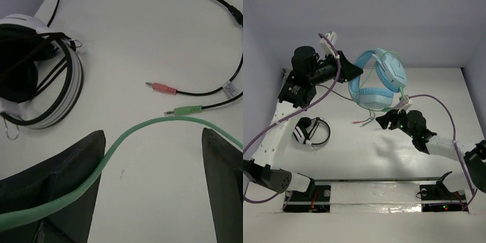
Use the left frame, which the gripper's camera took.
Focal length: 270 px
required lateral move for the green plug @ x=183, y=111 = Right
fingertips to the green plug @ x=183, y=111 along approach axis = 10.7 cm
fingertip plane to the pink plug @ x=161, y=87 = 14.6 cm
